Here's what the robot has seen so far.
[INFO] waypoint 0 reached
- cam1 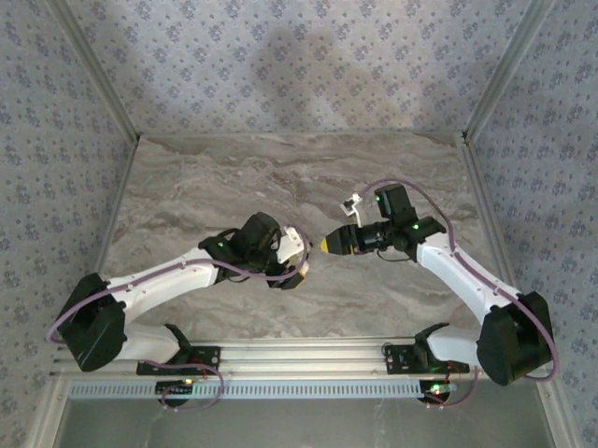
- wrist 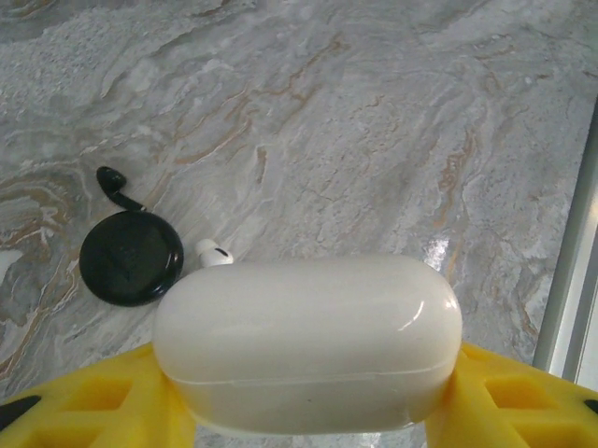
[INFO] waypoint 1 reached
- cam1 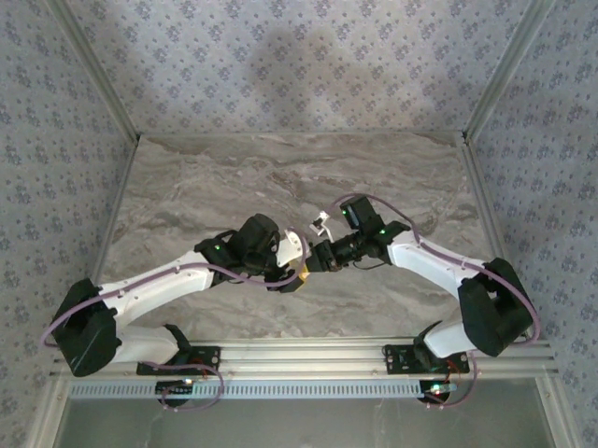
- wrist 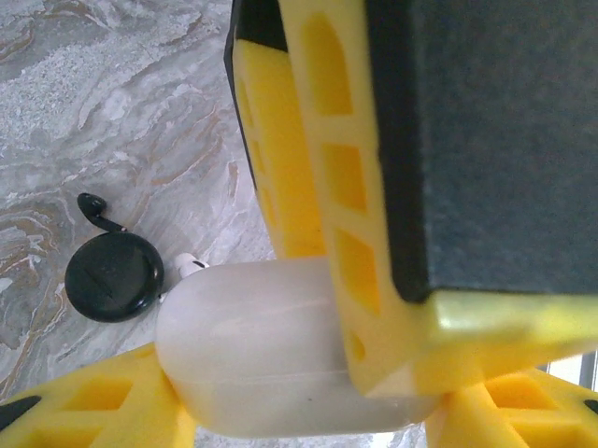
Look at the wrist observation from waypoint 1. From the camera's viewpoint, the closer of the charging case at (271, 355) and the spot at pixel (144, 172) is the charging case at (271, 355).
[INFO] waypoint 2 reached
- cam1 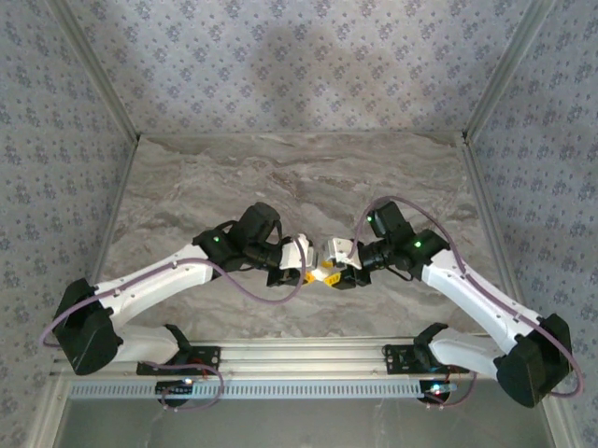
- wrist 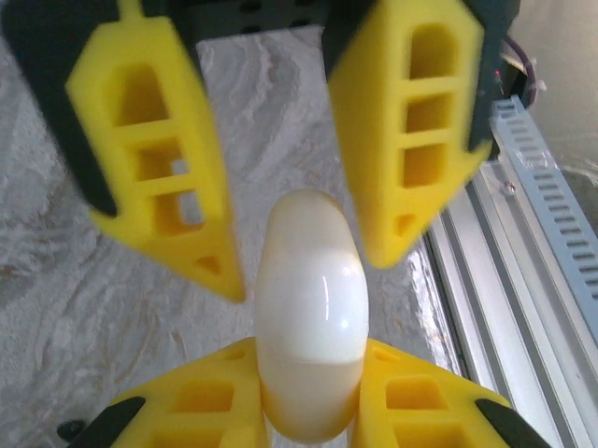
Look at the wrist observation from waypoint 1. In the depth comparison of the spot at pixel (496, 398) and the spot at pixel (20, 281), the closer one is the spot at pixel (496, 398).
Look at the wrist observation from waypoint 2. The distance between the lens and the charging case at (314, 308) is 6.1 centimeters.
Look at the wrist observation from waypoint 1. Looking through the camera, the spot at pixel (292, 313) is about 6.1 centimeters away.
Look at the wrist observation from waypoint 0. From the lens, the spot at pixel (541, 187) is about 24.3 centimeters away.
